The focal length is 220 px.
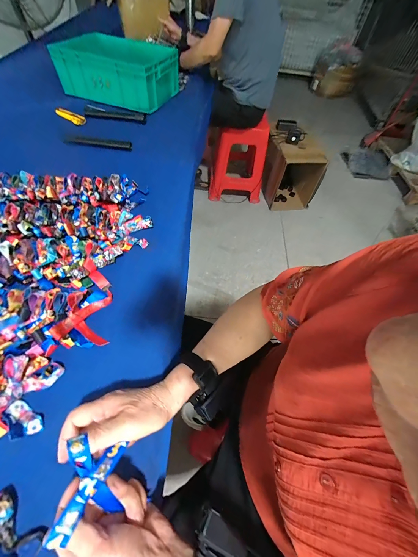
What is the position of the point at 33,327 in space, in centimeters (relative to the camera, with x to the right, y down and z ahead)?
(-29.6, 8.3, 37.6)

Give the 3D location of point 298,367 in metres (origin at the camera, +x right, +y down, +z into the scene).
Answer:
(0.102, 0.102, 0.255)

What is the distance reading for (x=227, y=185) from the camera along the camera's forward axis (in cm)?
167.1

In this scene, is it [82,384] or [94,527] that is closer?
[94,527]

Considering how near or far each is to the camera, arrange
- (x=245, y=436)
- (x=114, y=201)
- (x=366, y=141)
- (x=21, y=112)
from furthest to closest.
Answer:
1. (x=366, y=141)
2. (x=21, y=112)
3. (x=114, y=201)
4. (x=245, y=436)

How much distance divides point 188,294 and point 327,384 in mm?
1111

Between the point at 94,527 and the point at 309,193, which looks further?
the point at 309,193

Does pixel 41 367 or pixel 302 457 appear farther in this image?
pixel 41 367

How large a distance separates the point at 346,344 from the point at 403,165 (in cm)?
256.8

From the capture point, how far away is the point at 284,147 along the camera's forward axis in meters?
1.471

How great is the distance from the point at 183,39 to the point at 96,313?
1.690 m

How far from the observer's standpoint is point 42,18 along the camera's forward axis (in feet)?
3.985

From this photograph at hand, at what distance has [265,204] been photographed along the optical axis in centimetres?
176.3

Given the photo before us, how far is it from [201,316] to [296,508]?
1057 mm

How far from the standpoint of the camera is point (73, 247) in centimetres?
45.7

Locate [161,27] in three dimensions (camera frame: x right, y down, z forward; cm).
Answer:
(-27.5, -145.6, 129.2)

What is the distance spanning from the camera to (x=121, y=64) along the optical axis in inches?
31.09

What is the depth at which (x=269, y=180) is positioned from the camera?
1656 mm

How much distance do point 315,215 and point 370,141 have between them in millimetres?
890

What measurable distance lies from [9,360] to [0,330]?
2.54 inches

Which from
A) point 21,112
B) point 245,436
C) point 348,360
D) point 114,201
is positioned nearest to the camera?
point 348,360

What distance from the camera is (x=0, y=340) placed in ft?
1.222

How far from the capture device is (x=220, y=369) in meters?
0.341
